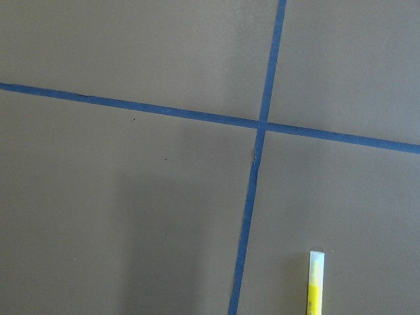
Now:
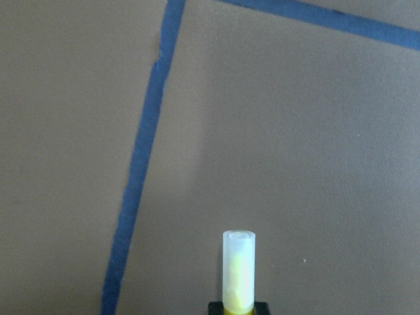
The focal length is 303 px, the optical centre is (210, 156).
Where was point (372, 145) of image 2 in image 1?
[360, 194]
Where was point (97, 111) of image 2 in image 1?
[227, 185]
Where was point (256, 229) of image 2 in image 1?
[307, 238]
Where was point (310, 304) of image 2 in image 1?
[337, 274]
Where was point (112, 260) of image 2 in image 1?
[238, 257]
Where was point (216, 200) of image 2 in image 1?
[286, 225]
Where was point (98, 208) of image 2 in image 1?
[230, 231]
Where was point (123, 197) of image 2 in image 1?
[242, 225]
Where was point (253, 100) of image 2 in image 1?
[300, 175]
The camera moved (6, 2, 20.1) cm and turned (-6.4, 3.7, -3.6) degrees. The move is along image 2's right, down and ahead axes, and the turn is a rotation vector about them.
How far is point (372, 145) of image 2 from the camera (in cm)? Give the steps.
Same point in image 1: (360, 194)
Lens distortion: small
Corrected for the turn = (360, 194) rotated by (6.4, -3.7, 3.6) degrees = (334, 168)
Parallax in x = 334 − 372 = -38 px
Pixels from centre = 334 − 210 = 124 px
Depth = (focal length × move right − pixels from centre × move ahead) / parallax = (303 × 6 − 124 × 20.1) / (-38) = (1818 − 2492.4) / (-38) = -674.4 / (-38) = 17.7 cm
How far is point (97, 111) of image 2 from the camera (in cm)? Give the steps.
Same point in image 1: (227, 185)
Lens distortion: small
Corrected for the turn = (227, 185) rotated by (6.4, -3.7, 3.6) degrees = (207, 151)
Parallax in x = 207 − 97 = 110 px
Pixels from centre = 207 − 210 = -3 px
Depth = (focal length × move right − pixels from centre × move ahead) / parallax = (303 × 6 − (-3) × 20.1) / 110 = (1818 − (-60.3)) / 110 = 1878.3 / 110 = 17.1 cm
